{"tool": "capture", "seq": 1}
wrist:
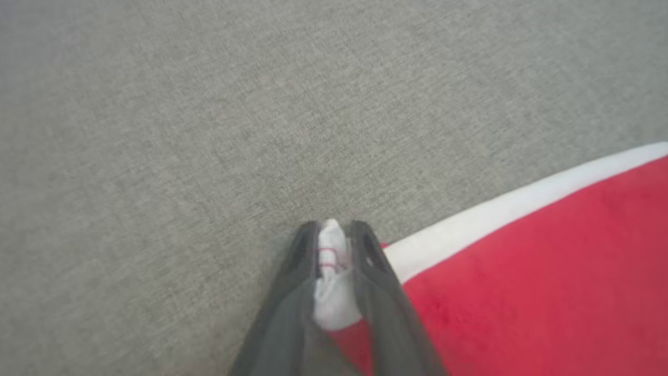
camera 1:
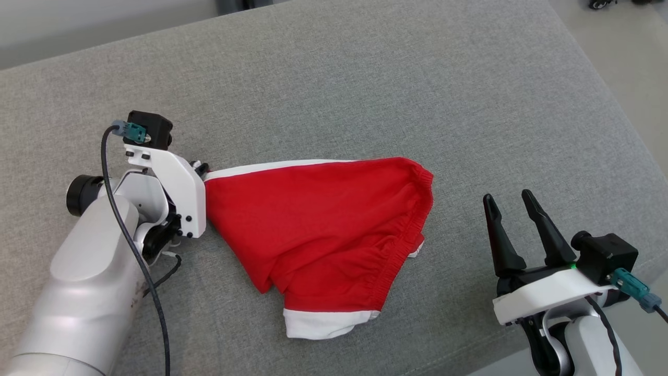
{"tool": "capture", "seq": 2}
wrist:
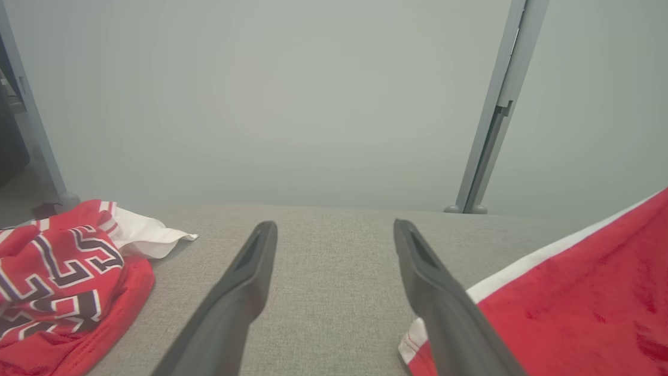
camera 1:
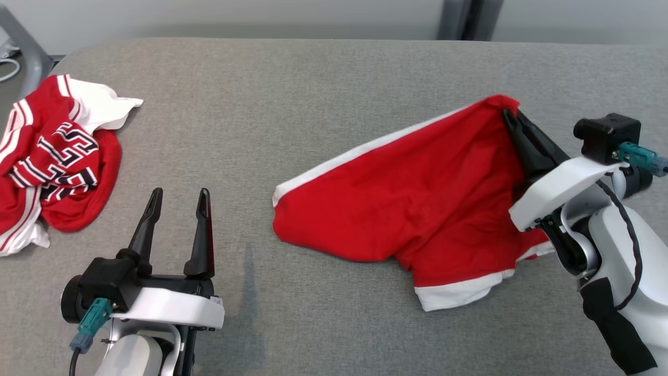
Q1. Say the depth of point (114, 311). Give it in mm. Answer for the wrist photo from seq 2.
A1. I'd say 221 mm.

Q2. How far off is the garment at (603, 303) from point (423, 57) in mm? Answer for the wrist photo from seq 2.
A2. They're about 529 mm apart.

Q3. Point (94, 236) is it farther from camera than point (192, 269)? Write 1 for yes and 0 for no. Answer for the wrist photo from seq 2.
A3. 0

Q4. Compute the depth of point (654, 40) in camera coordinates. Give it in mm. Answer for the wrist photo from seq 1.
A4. Roughly 173 mm from the viewpoint.

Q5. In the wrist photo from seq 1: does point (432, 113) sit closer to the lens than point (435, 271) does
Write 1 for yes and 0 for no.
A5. 0

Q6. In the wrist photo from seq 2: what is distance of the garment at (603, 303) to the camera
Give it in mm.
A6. 223 mm.

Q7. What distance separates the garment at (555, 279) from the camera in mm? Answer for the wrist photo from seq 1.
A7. I'd estimate 99 mm.

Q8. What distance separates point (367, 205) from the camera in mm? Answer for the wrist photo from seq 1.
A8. Around 105 mm.

